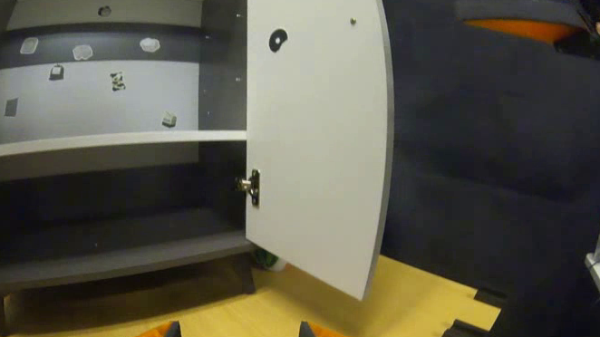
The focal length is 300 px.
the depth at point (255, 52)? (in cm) 42.3 centimeters
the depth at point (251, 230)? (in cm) 45.5 centimeters
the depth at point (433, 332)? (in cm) 38.4 centimeters
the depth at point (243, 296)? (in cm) 47.4 centimeters
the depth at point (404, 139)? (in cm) 100.6 centimeters
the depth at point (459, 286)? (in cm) 53.4 centimeters
